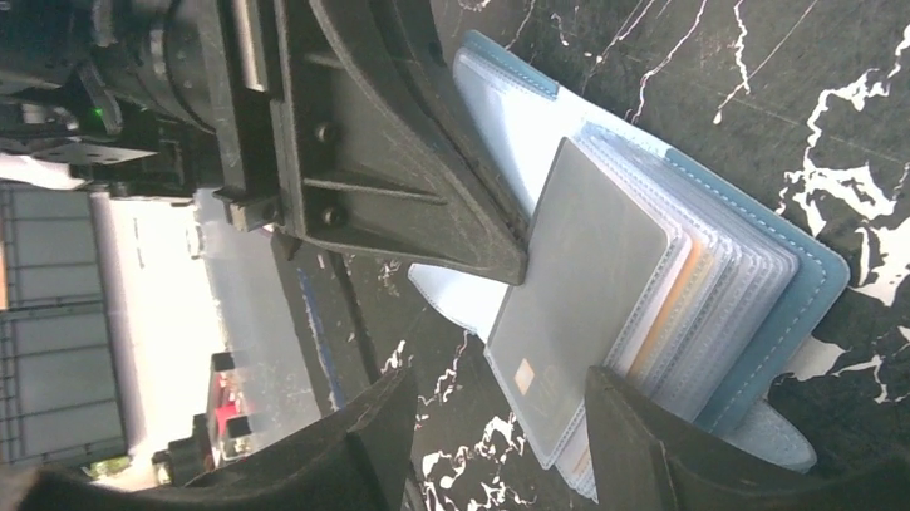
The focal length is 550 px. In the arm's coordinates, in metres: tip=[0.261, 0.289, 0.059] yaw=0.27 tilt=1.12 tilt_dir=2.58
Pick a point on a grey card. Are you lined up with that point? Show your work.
Grey card: pixel (578, 283)
Where the gripper would land if lowered vertically: (565, 363)
Gap right in the picture: about 0.005 m
Gap up in the picture: about 0.025 m
Picture right, in the arm's axes = (cos(yaw), sin(yaw)) = (cos(0.27), sin(0.27)) = (0.964, 0.267)
Picture up, in the arm's axes = (-sin(yaw), cos(yaw)) = (-0.267, 0.964)
Move = gap right * picture right + gap up * picture up = 0.005 * (0.964, 0.267) + 0.025 * (-0.267, 0.964) = (-0.002, 0.025) m
New position = tip + move = (0.261, 0.289) + (-0.002, 0.025) = (0.259, 0.314) m
Distance to move = sqrt((-0.002)^2 + 0.025^2) = 0.025 m
Lined up (within 0.02 m)? 0.025 >= 0.02, so no
